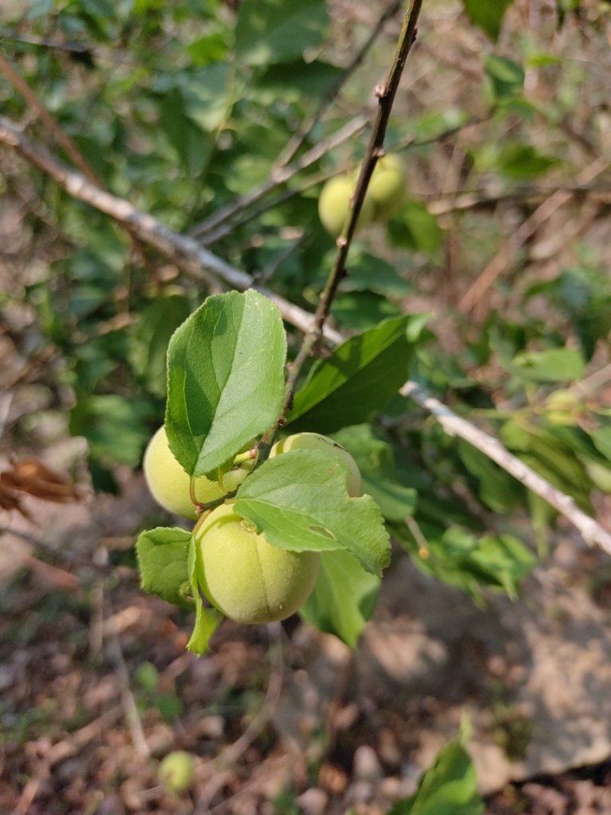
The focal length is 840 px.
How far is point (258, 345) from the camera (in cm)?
20.7
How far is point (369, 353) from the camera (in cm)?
25.0
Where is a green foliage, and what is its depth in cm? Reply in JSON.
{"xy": [224, 379], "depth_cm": 21.0}
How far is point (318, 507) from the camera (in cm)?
19.1
